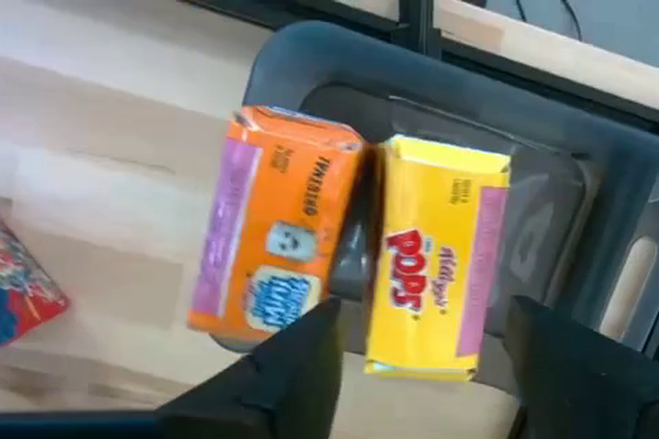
Measure longest side of the orange carton at (269, 222). I need it in mm.
about 74 mm

Hey, which is nearer the camera, the orange carton at (269, 222) or the grey bin at (629, 180)?
the orange carton

Does the width of the orange carton at (269, 222) exceed 20 mm? True or false?
true

